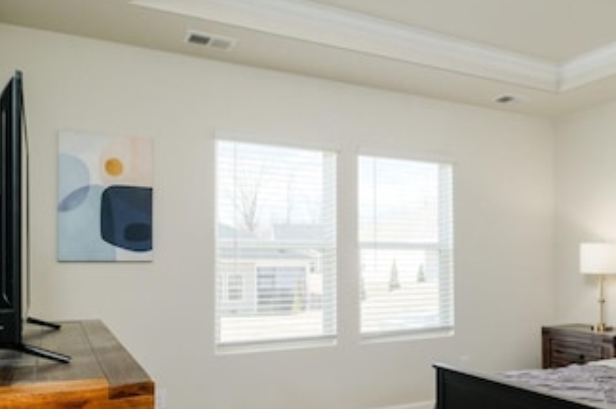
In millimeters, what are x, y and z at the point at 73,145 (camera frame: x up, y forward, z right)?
(337, 3695, -1389)

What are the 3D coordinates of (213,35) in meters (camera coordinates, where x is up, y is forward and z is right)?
(0.99, 3.65, -0.54)

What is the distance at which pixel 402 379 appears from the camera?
14.7ft

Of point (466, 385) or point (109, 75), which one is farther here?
point (109, 75)

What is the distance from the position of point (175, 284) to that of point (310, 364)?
1122mm

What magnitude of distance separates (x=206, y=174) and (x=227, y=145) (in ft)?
0.86

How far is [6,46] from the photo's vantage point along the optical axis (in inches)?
142

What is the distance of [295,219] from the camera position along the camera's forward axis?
4.26 metres

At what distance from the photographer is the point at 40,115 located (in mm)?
3647

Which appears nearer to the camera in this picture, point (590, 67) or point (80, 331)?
point (80, 331)

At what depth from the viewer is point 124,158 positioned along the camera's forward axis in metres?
3.79

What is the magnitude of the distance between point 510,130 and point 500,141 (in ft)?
0.52

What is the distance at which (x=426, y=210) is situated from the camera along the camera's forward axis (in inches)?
188

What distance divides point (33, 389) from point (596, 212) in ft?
15.8

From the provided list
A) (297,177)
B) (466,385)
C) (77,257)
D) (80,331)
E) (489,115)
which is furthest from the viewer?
(489,115)

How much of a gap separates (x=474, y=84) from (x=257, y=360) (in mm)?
2594

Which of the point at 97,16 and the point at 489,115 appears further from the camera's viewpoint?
the point at 489,115

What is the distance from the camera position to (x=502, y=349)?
4.93 metres

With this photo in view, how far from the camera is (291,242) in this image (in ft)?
13.8

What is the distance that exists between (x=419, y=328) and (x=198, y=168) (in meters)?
2.14

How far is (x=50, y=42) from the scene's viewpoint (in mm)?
3707

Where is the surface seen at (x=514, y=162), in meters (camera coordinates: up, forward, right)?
(0.37, 5.16, 1.88)

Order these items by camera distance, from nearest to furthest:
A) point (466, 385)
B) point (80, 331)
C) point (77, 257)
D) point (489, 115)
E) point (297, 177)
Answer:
1. point (80, 331)
2. point (466, 385)
3. point (77, 257)
4. point (297, 177)
5. point (489, 115)
